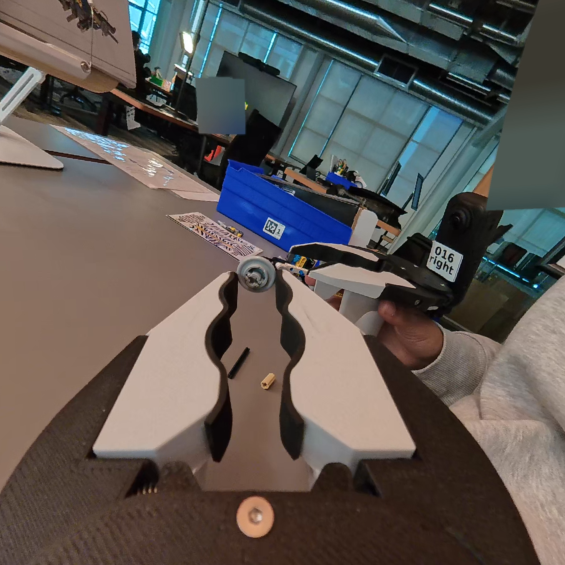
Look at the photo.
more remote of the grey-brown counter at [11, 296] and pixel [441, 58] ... Pixel [441, 58].
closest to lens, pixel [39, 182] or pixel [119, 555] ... Pixel [119, 555].
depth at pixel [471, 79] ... 489 cm.
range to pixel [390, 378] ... 8 cm.
